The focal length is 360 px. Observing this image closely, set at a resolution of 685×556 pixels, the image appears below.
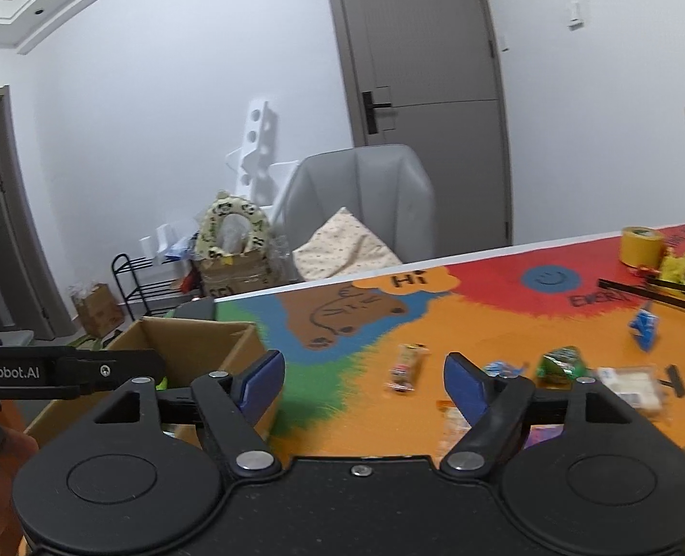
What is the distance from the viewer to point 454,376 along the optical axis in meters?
0.117

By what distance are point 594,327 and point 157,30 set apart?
2418 mm

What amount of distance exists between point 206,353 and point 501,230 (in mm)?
2065

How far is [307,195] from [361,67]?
3.444 feet

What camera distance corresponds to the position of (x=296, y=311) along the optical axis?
0.530 metres

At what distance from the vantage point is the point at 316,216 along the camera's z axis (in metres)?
1.126

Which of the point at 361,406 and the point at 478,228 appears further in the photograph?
the point at 478,228

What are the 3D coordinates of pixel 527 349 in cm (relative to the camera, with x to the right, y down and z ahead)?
(20.0, 7.9, 34.9)

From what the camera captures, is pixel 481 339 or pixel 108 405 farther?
pixel 481 339

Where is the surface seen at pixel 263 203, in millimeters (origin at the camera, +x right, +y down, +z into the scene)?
(-441, -411, 1933)

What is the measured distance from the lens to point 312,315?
0.509 m

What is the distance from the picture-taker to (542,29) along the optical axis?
1059mm

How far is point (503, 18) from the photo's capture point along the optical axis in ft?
4.476

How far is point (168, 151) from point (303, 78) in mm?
905

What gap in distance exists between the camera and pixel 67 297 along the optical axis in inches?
87.10

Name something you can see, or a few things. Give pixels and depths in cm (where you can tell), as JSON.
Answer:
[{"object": "small bar", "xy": [407, 367], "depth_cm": 34.4}, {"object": "green pouch", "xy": [561, 363], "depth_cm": 27.4}, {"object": "blue wrapper", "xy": [503, 367]}, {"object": "colourful mat", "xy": [472, 319], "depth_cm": 42.3}, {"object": "white pack", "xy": [633, 384], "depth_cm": 22.4}]

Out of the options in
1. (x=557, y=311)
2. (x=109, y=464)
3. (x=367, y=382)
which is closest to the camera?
(x=109, y=464)

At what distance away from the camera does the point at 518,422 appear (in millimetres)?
69
